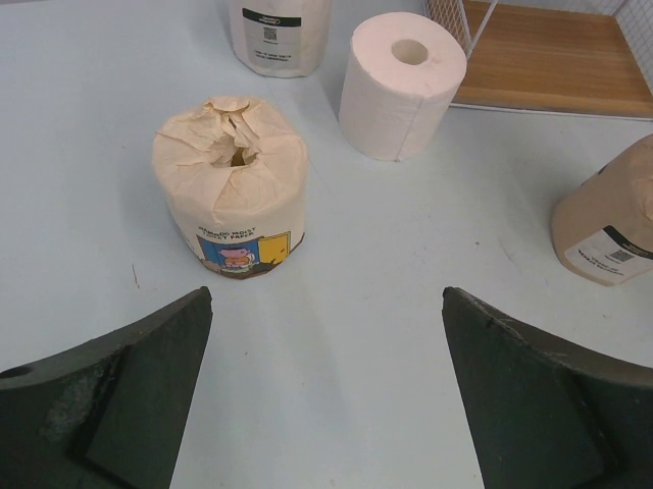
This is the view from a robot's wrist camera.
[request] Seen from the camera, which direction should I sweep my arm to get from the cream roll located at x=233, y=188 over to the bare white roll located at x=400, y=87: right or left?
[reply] Right
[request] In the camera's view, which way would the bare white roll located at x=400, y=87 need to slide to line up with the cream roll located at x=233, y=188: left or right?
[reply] Left
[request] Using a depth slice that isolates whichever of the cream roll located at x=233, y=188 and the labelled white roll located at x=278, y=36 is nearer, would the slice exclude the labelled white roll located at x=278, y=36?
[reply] Yes
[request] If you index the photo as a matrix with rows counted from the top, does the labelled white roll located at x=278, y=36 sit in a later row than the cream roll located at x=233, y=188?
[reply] No
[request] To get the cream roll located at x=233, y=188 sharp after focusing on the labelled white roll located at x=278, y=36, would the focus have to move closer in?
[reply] Yes
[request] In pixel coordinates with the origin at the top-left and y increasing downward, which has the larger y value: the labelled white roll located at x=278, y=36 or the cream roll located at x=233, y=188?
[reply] The cream roll
